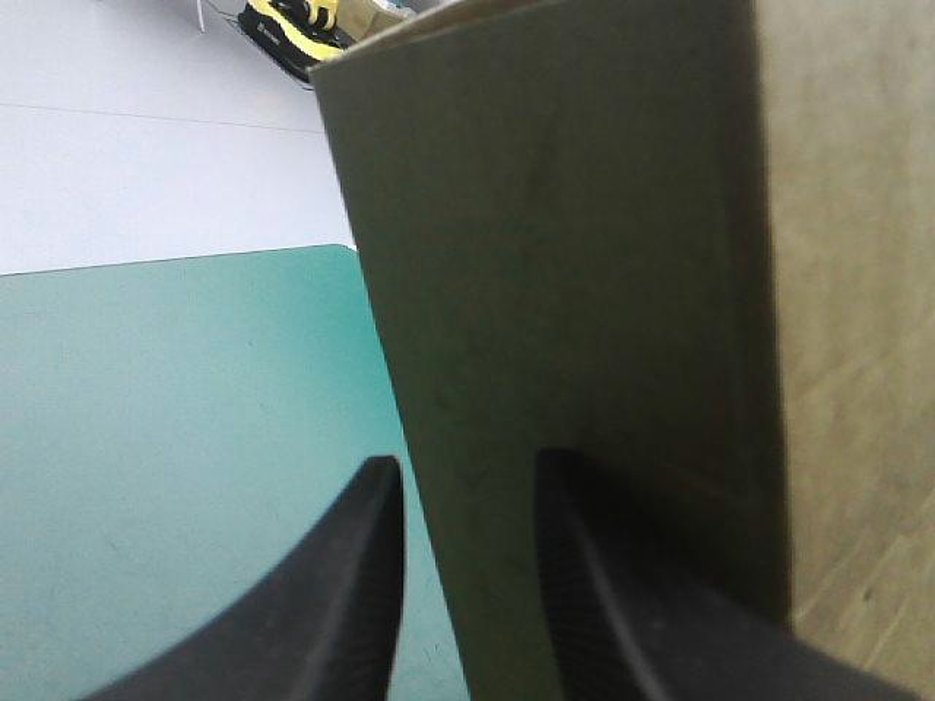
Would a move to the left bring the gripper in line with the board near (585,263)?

No

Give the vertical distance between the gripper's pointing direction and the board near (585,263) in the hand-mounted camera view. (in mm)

up: 44

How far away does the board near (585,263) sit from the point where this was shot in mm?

98

